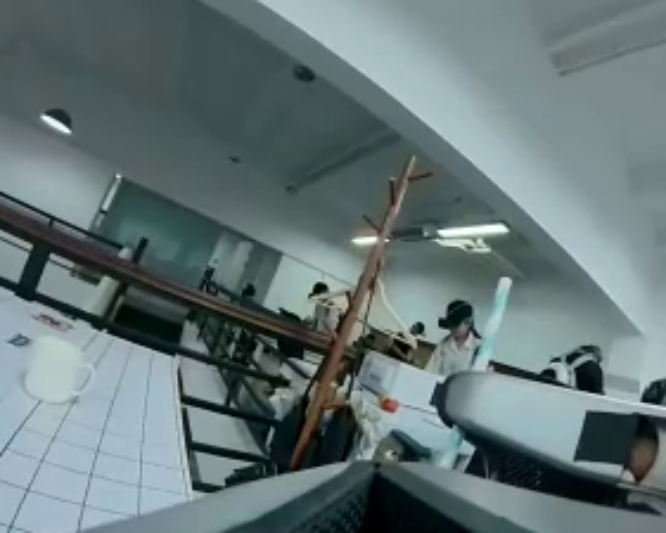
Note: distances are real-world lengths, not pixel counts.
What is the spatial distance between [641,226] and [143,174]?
7120mm

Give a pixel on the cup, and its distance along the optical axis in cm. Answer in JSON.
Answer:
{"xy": [55, 373], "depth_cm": 51.8}

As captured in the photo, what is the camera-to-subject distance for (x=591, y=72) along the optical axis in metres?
2.15

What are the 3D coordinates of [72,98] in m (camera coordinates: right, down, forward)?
(-4.382, -2.838, 5.110)

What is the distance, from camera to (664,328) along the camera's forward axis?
2877 millimetres

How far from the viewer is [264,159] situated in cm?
653.2

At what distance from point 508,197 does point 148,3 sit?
4.49 meters

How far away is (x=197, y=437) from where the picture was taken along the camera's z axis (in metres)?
2.71

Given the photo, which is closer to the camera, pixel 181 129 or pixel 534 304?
pixel 534 304

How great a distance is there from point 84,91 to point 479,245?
670.7 cm

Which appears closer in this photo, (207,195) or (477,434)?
(477,434)

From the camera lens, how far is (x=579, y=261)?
7.642 feet

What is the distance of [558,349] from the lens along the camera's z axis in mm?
3855

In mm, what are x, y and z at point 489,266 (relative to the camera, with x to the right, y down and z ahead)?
(2301, -18, 4974)

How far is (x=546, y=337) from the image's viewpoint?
160.22 inches

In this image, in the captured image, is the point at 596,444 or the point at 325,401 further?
the point at 325,401

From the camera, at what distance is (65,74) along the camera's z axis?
194.66 inches

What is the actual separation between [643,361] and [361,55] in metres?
3.99
